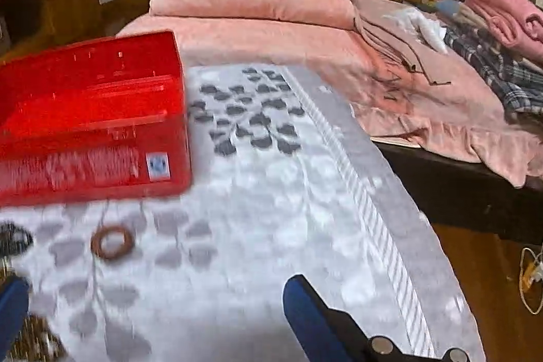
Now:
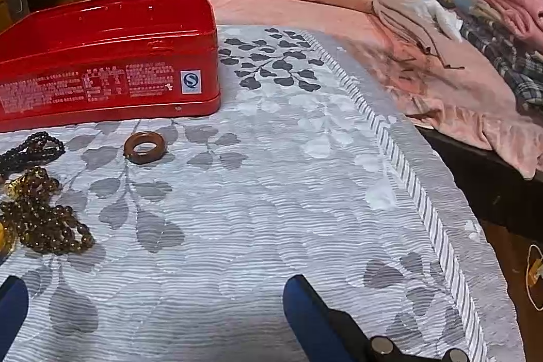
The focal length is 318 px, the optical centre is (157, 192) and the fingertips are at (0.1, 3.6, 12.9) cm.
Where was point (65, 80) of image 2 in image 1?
[29, 165]
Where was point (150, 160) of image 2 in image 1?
[117, 256]
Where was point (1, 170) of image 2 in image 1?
out of view
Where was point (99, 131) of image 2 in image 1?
[67, 218]
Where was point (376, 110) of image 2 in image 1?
[359, 171]
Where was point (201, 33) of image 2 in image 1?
[165, 118]
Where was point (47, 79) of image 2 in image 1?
[11, 163]
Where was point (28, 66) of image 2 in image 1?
out of view
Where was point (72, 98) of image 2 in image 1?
[37, 183]
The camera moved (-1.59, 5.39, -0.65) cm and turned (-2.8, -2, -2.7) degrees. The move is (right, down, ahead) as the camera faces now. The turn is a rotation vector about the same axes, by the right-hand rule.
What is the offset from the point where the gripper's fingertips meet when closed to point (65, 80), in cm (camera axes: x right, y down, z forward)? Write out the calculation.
Same point in image 1: (29, 165)
Lens distortion: too large to triangulate
Depth by eye ≈ 23.3 cm
Right of the camera ≈ -7.3 cm
Down from the camera ≈ -8.8 cm
Offset = (right, down, depth) - fingertips = (-7.3, -8.8, 23.3) - (0.1, 3.6, 12.9) = (-7.4, -12.4, 10.4) cm
Would the fingertips close on that exact spot? no
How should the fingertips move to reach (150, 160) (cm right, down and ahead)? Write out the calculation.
Same point in image 1: (117, 256)
Lens distortion: small
Corrected for the turn = (117, 256) rotated by (2.8, 2, 2.7) degrees = (126, 238)
Shift in y = 238 - 160 = 78 px
Pixels from centre = 238 - 192 = 46 px
Depth = (focal length × move down - pixels from centre × move ahead) / shift = (318 × 5.39 - 46 × (-0.65)) / 78 = (1714.02 - (-29.9)) / 78 = 1743.92 / 78 = 22.4 cm
Right of the camera = (x - centre x) × depth / focal length = (150 - 157) × 22.4 / 318 = -0.5 cm
Down from the camera = (y - centre y) × depth / focal length = (160 - 192) × 22.4 / 318 = -2.3 cm
Offset = (right, down, depth) - fingertips = (-0.5, -2.3, 22.4) - (0.1, 3.6, 12.9) = (-0.6, -5.9, 9.5) cm
Would the fingertips close on that exact spot? no
